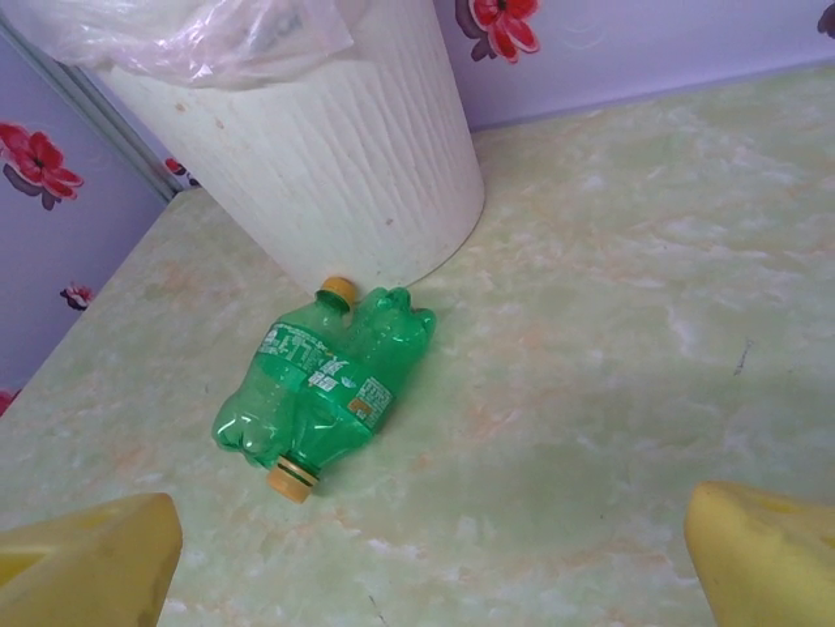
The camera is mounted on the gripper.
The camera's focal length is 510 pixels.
**lateral offset of the green label located at [346, 382] from the gripper fingers? Roughly is fine.**
5cm left

**From the wrist camera view, is the green bottle located at [253, 423] on the gripper's left side? Return a boolean.**
true

**What distance along the pointing axis separates the jaws from the green label located at [346, 382]? Roughly is fine.**
roughly 22cm

**fingertips to the green bottle located at [253, 423], forward component along the approach axis only? Roughly is fine.**
roughly 23cm

